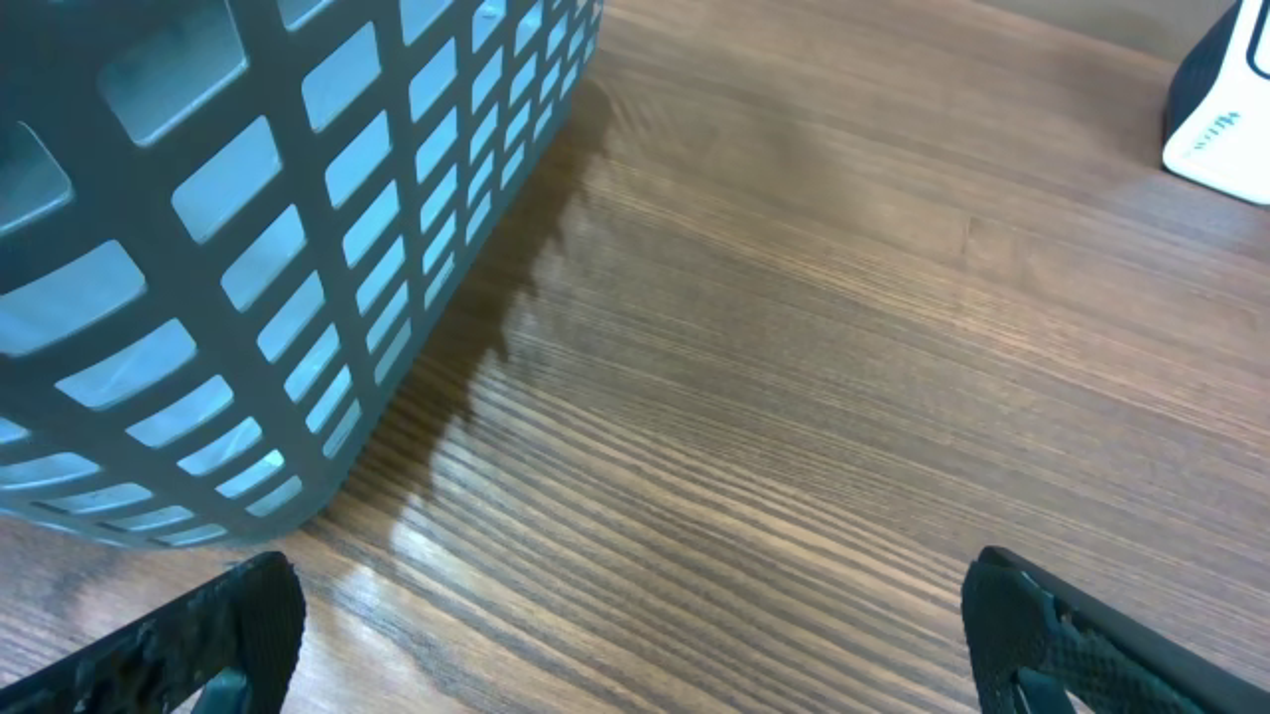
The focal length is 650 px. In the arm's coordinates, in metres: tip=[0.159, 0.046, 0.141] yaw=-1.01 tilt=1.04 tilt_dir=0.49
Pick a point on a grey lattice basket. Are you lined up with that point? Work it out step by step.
Grey lattice basket: at (288, 288)
Where the gripper would land if it went straight down: (577, 695)
Offset right in the image ≈ -0.078 m
Offset up in the image ≈ 0.071 m
Image right, in the arm's axes = (cos(yaw), sin(yaw)) = (cos(-1.01), sin(-1.01)) = (0.532, -0.847)
Image up, in the arm's axes = (-sin(yaw), cos(yaw)) = (0.847, 0.532)
Move = offset right × image right + offset up × image up = -0.078 × (0.532, -0.847) + 0.071 × (0.847, 0.532) = (0.019, 0.104) m
Target = tip + move = (0.159, 0.046) + (0.019, 0.104) = (0.178, 0.150) m
Length of the move = √(0.019² + 0.104²) = 0.106 m
Lined up (within 0.02 m)? 0.106 ≥ 0.02, so no
